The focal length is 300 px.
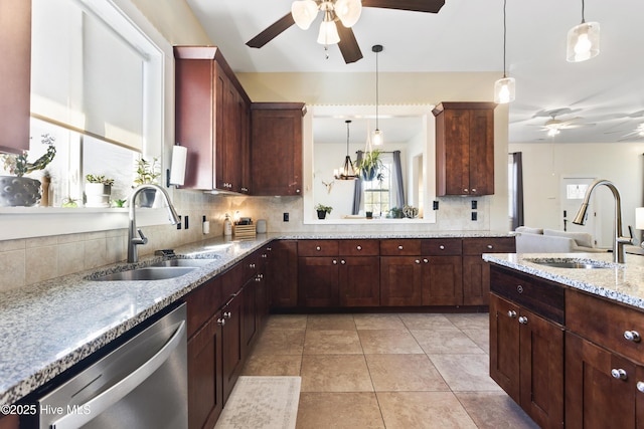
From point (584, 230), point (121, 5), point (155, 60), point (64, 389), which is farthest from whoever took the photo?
point (584, 230)

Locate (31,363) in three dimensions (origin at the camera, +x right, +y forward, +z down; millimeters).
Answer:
(-577, 605, 296)

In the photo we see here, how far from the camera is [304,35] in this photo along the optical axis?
10.5 feet

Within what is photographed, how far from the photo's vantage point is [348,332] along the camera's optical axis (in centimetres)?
303

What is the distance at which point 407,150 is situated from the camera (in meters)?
8.38

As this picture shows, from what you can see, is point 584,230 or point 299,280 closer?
point 299,280

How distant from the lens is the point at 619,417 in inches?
43.2

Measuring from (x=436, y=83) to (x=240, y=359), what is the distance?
396 cm

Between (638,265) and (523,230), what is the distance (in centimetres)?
405

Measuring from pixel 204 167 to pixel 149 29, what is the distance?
99 cm

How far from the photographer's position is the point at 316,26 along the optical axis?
120 inches

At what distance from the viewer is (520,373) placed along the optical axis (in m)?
1.67

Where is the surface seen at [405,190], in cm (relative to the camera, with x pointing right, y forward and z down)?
(230, 843, -67)

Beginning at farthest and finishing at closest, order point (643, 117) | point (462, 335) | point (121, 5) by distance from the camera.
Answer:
point (643, 117) > point (462, 335) > point (121, 5)

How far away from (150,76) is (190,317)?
74.9 inches

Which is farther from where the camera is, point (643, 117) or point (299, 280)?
point (643, 117)

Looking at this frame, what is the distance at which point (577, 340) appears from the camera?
129 centimetres

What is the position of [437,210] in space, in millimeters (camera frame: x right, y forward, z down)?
(1528, 4039, -53)

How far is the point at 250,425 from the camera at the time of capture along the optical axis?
1.74 metres

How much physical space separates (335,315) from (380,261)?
0.81 m

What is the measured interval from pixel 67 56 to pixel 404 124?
18.9 ft

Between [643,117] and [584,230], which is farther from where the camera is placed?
[584,230]

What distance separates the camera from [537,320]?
153 centimetres
